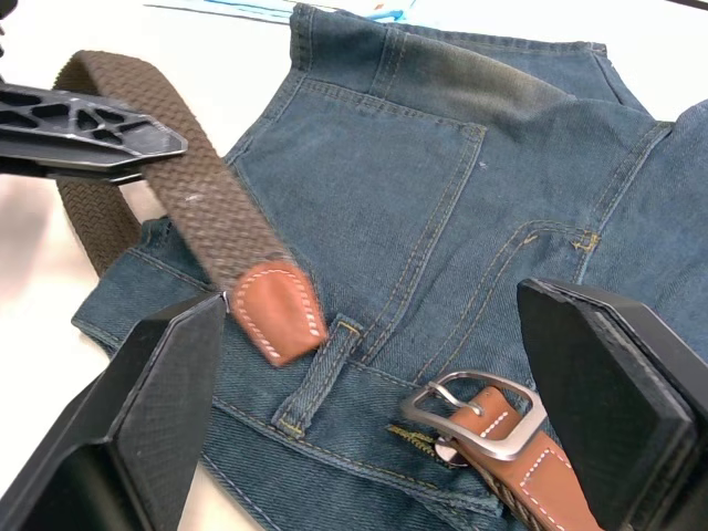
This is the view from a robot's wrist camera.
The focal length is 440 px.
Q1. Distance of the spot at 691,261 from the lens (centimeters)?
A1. 22.1

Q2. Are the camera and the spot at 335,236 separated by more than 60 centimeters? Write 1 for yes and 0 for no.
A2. 0

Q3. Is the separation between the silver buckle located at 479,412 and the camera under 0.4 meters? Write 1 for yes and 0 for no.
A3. 1

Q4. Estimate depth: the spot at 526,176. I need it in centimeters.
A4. 26.5

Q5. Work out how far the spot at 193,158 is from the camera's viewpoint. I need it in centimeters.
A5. 20.5

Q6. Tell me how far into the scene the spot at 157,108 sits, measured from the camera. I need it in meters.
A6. 0.207

